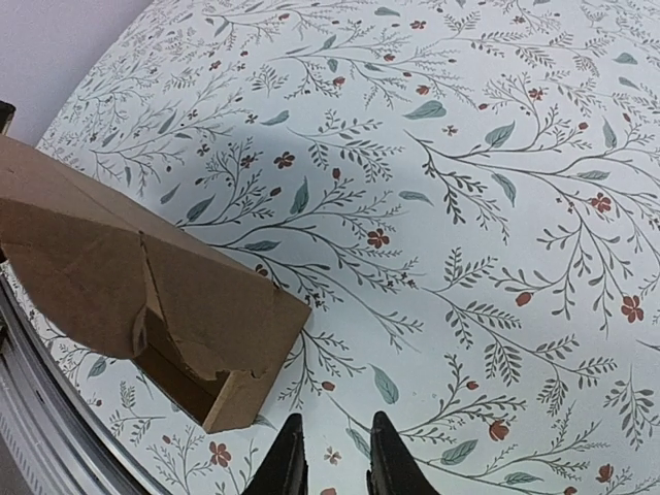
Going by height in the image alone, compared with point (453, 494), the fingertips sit higher.
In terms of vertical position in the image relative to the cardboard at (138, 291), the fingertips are further down.
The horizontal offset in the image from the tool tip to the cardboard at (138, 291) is 2.2 inches left.
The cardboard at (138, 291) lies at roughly 3.5 inches from the camera.
